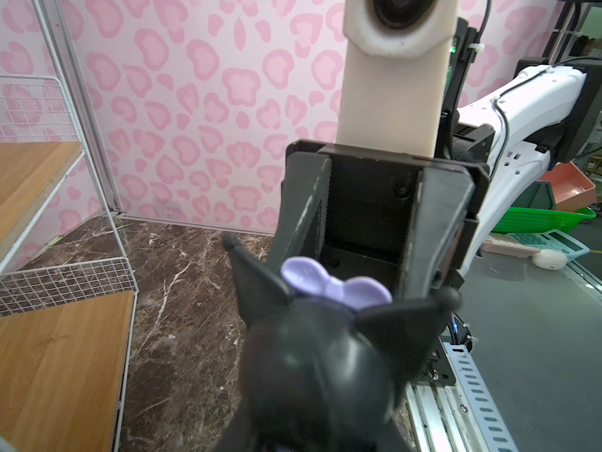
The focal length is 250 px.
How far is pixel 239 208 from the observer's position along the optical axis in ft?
2.417

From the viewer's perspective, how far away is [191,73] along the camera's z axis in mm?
586

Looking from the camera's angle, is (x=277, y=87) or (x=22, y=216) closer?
(x=22, y=216)

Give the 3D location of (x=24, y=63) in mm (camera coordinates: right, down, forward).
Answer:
(-536, -297, 518)

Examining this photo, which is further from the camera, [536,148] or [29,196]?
[536,148]

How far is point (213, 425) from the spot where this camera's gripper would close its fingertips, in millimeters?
309

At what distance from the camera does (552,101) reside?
0.271 m

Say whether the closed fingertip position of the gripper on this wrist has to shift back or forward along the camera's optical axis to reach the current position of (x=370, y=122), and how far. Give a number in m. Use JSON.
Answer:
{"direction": "forward", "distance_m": 0.023}

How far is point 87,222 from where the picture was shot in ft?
2.105

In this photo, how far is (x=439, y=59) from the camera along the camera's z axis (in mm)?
91

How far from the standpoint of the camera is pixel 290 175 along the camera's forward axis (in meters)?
0.111

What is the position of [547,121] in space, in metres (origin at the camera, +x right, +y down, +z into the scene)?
(0.294, -0.116, 0.285)

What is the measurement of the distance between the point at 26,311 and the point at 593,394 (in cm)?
90.0

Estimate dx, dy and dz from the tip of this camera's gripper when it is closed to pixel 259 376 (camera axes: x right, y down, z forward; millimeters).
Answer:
(-14, -20, -41)

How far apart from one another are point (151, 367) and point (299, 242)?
15.50 inches

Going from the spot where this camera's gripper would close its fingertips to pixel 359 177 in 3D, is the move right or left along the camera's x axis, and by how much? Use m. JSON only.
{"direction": "right", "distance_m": 0.022}

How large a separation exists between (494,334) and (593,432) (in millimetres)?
150

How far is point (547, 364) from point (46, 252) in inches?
37.94

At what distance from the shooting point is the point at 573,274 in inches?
23.45

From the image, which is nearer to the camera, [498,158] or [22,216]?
[22,216]

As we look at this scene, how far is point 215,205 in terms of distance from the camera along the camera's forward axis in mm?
737

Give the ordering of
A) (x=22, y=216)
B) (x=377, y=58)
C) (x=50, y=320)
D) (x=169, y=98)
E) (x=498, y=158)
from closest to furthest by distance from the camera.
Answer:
(x=377, y=58), (x=22, y=216), (x=498, y=158), (x=50, y=320), (x=169, y=98)

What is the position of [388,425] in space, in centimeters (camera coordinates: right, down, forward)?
(2.1, 4.5, 5.9)

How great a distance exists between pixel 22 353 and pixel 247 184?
0.490 m

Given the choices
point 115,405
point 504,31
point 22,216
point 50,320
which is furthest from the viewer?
point 504,31

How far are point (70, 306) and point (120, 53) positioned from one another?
0.503 metres

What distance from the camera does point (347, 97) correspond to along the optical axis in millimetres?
116
